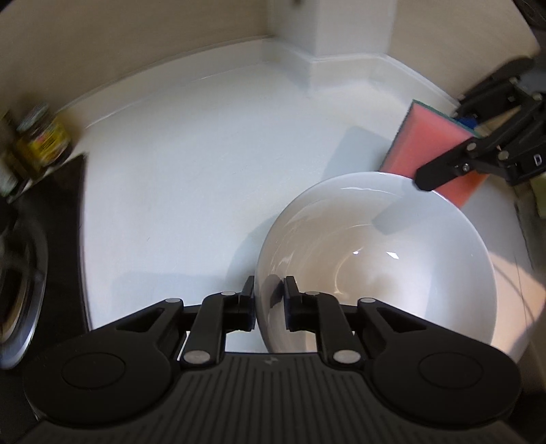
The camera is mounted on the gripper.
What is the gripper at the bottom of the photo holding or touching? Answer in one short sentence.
It is holding the rim of a white dish.
how far apart the tabletop at 212,164 and the sponge at 433,150
Close to 0.235 m.
Tell me the distance from the viewpoint to the surface at 183,202.
It's 0.268 m away.
What distance separates the surface at 211,72 from the camera?
0.402 m, roughly.
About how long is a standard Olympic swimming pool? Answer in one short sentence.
A standard Olympic swimming pool is 50 metres long.
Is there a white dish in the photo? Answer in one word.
Yes
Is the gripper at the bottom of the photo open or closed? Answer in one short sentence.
It is closed on the edge of the dish.
Is the sponge at 433,150 more in the foreground than the tabletop at 212,164? (Y/N)
Y
